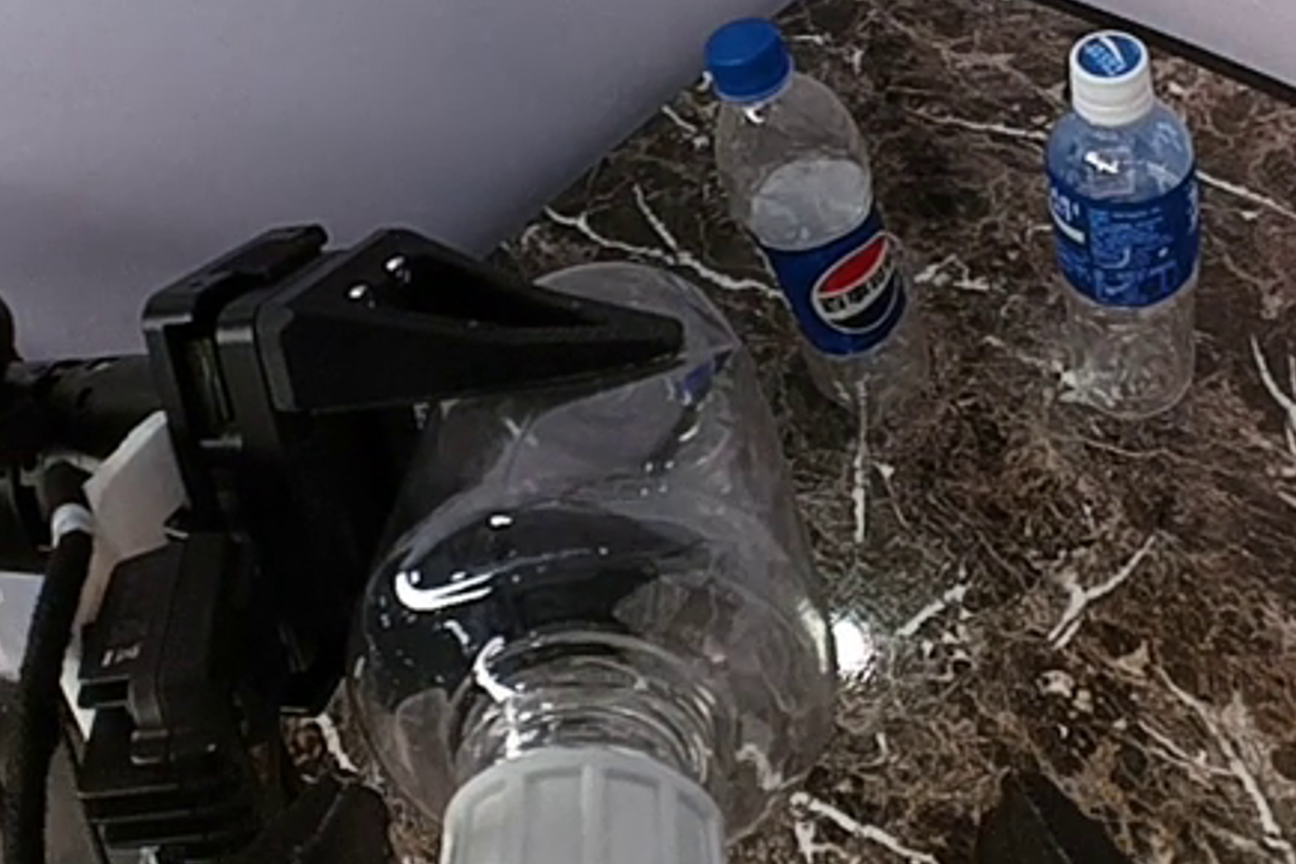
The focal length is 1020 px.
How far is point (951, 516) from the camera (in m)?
0.482
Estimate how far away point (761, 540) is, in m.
0.141
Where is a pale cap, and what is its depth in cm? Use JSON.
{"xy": [1112, 61], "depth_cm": 34.0}
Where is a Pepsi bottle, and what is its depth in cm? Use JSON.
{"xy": [820, 227], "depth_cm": 42.6}
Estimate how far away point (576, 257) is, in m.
0.698
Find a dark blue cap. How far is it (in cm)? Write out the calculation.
Position in the image: (746, 55)
Edge pixels: (728, 23), (767, 101)
Apparent size = √((767 − 728)² + (101 − 23)²) = 87 px
True size ≈ 3.4 cm
Distance from the camera = focal length × true size / apparent size = 1020 × 3.4 / 87 = 39.9 cm
